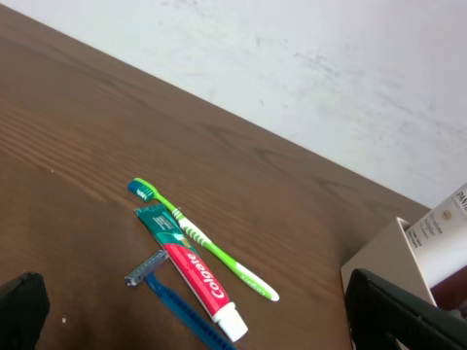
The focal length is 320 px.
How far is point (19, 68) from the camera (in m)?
0.442
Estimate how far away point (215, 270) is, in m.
0.295
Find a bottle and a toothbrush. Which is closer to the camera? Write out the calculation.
Bottle: pixel (453, 234), depth: about 25.6 cm
Toothbrush: pixel (140, 186), depth: about 33.3 cm
Compare the depths: 25.6 < 33.3
Closer: bottle
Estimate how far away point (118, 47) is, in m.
0.583
